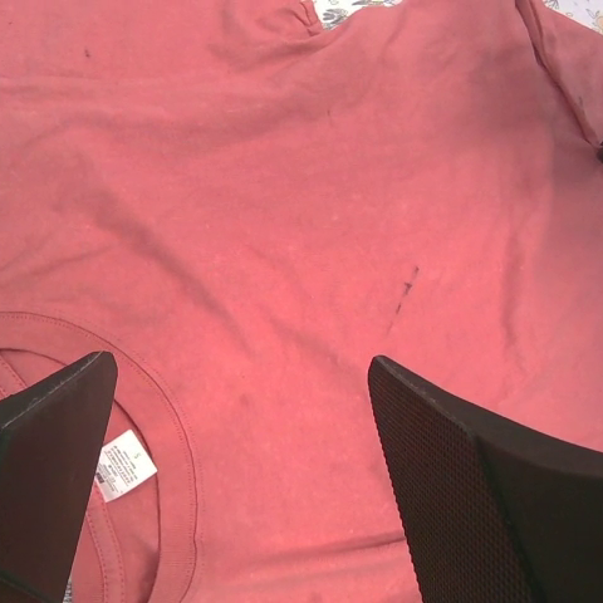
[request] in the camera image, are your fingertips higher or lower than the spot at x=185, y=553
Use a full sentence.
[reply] The fingertips are higher in the camera image.
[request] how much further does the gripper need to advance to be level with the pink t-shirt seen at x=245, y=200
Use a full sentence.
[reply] Only counting the approach direction, the pink t-shirt seen at x=245, y=200 is forward of the fingertip plane by 155 millimeters.
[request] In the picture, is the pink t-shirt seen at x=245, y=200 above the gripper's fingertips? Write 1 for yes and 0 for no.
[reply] 1.
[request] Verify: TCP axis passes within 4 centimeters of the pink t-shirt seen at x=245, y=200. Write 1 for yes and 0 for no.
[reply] 0
